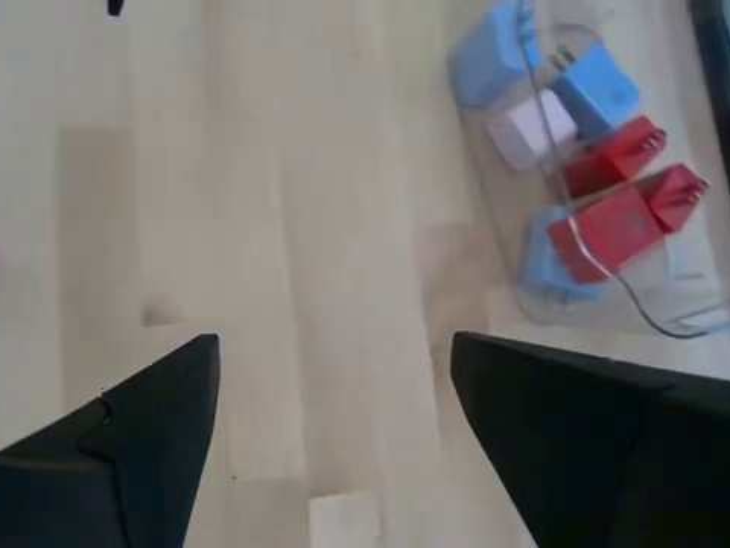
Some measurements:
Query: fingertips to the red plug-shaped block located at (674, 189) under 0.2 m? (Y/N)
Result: N.
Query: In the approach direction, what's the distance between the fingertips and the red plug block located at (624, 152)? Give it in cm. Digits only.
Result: 23.5
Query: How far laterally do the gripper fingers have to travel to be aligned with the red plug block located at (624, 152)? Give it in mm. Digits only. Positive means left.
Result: -206
